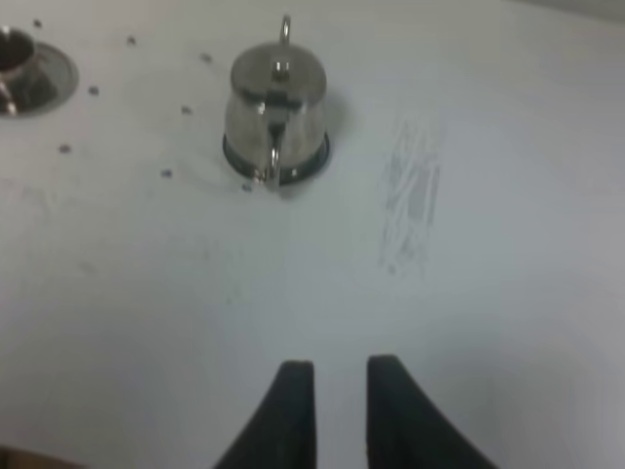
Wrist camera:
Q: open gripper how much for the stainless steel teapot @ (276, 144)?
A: ~2.9 inches.
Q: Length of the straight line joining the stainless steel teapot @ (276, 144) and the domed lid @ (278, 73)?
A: ~2.1 inches.
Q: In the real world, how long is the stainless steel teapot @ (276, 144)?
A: ~4.6 inches.
